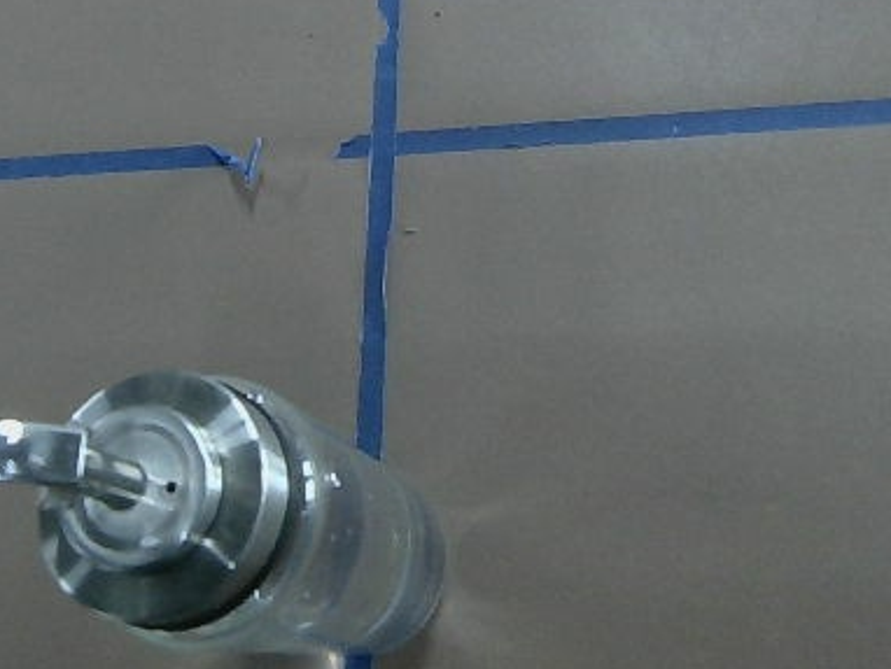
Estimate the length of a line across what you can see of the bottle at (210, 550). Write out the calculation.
Physical size ≈ 5.6 cm
Edge pixels: (202, 645), (225, 378)
Size in pixels = √((225 - 202)² + (645 - 378)²) = 268 px
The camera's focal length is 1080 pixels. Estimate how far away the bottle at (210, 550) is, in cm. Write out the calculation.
Depth = focal length × physical size / size in pixels = 1080 × 5.6 / 268 = 22.6 cm
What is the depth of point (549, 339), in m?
0.388
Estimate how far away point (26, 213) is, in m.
0.449
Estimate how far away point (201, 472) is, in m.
0.217
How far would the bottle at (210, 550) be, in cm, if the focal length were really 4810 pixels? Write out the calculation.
Depth = focal length × physical size / size in pixels = 4810 × 5.6 / 268 = 100.5 cm
